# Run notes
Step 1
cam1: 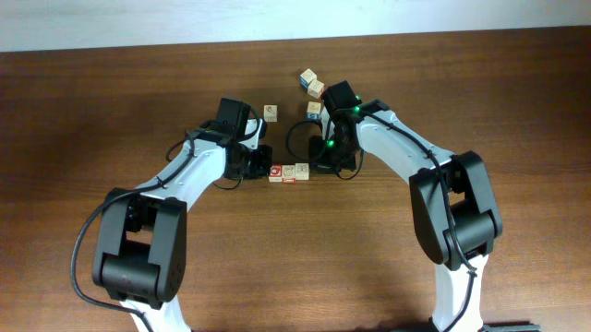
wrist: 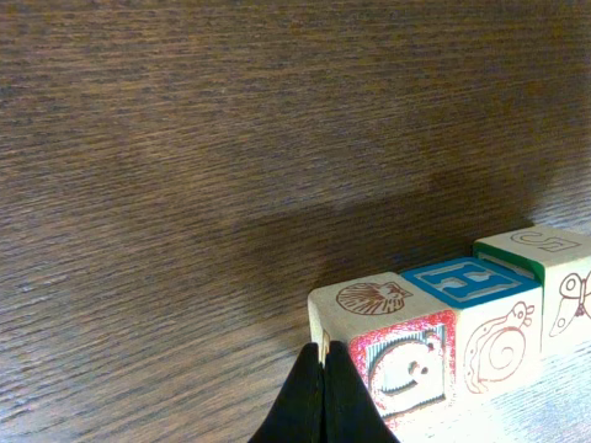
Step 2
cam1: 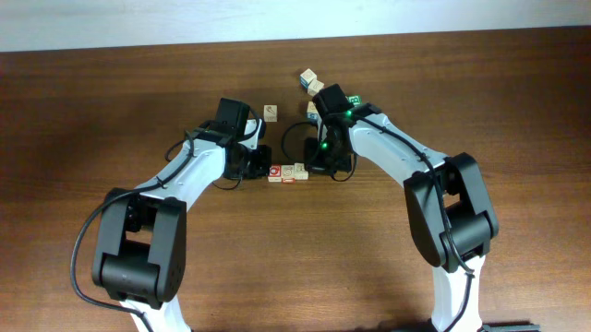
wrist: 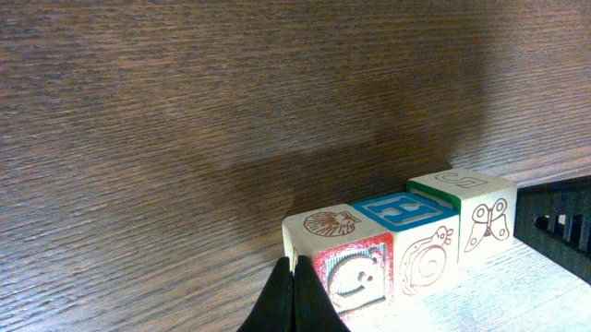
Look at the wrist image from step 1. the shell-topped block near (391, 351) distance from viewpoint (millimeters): 94
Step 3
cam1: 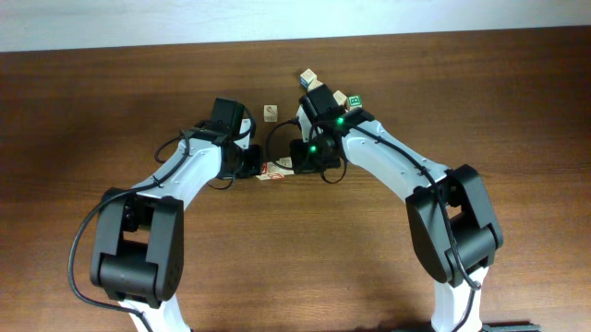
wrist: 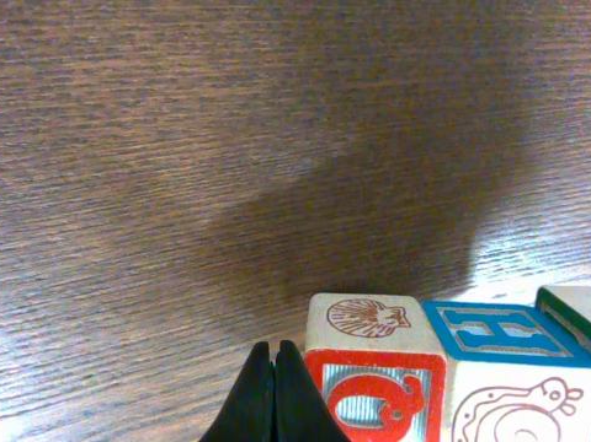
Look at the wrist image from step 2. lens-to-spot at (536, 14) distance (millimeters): 147
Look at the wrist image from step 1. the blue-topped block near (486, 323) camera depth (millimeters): 101
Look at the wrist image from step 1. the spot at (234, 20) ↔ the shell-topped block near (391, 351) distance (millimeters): 90
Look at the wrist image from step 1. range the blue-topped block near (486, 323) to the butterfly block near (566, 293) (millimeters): 29
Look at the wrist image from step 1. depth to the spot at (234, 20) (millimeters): 101
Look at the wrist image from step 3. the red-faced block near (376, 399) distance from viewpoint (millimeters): 87
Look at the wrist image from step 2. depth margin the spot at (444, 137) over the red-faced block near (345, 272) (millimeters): 47
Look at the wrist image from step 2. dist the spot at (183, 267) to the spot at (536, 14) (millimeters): 199
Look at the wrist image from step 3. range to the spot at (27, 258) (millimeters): 94
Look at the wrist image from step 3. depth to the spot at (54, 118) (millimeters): 90
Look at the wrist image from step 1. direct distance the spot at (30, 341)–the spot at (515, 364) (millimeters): 126
